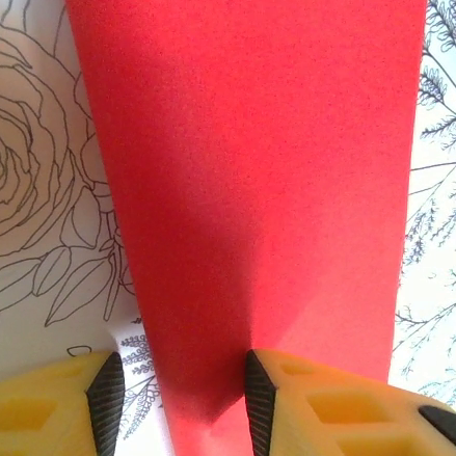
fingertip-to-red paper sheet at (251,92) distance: 6.3 centimetres
